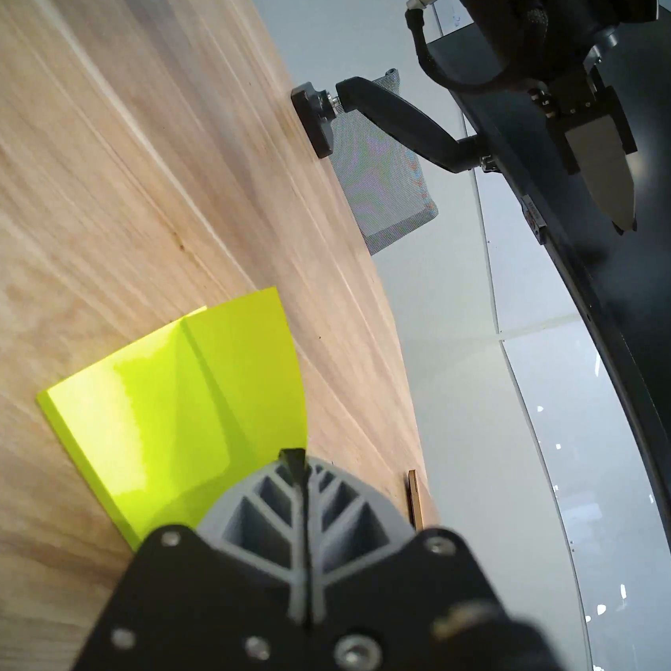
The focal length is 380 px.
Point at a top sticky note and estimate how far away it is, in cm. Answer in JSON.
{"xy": [241, 377], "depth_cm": 13.4}
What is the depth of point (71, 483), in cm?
9.2
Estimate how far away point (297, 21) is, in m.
1.465
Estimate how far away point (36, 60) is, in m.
0.107
